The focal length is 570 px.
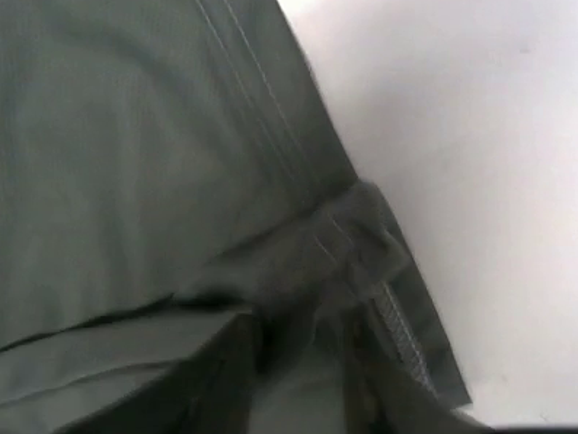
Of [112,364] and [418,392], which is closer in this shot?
[418,392]

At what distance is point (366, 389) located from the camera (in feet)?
0.303

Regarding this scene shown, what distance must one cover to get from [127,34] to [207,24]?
0.073 ft

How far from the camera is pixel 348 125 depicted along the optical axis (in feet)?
0.569

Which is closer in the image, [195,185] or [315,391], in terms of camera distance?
[195,185]

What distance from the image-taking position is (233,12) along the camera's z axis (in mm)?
163

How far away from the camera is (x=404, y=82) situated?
16.9cm

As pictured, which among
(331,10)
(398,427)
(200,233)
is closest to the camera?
(398,427)

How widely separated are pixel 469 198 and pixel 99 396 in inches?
5.71

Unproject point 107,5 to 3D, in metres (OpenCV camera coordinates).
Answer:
(-0.049, -0.057, 0.162)

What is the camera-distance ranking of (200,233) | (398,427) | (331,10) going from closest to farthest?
(398,427) → (331,10) → (200,233)

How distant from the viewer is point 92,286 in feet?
0.619

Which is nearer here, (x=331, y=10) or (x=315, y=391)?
(x=331, y=10)

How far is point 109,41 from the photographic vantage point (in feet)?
0.542

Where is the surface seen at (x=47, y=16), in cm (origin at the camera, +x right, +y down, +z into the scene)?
(-6.5, -5.4, 16.3)

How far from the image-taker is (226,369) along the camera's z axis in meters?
0.103

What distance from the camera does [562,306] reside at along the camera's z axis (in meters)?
0.197

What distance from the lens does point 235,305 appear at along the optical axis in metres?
0.187

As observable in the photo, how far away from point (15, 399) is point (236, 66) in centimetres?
13.9

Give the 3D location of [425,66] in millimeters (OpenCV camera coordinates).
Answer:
(40, -44, 168)

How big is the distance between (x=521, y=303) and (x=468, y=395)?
4.2cm

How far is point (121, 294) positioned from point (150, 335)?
0.017 metres

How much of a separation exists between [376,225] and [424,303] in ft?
0.125
